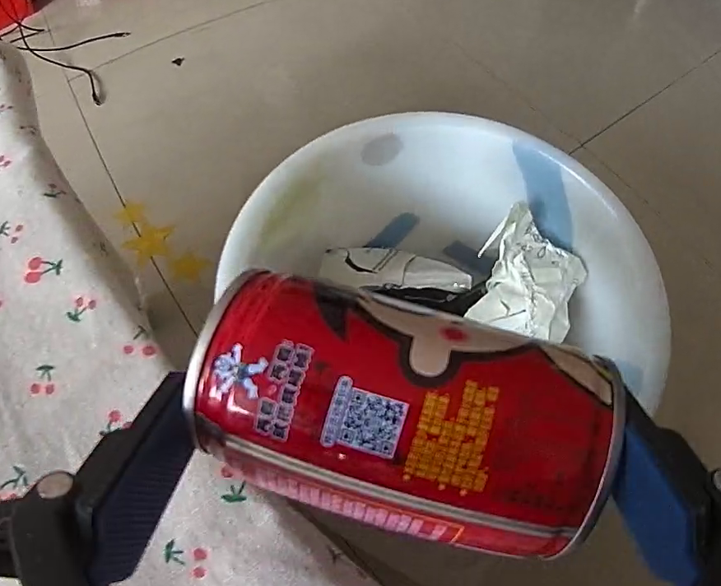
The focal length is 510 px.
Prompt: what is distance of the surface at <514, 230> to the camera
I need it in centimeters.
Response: I'd estimate 25.3 centimeters.

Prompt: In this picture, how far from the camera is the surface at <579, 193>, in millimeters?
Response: Somewhere near 222 millimeters.

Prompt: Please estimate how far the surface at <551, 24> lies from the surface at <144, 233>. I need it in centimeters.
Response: It's about 85.4 centimeters.

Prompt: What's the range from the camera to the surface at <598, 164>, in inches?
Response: Maybe 26.2 inches.

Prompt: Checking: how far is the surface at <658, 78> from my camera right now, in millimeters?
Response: Close to 818 millimeters.

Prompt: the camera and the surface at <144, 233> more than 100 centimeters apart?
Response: no

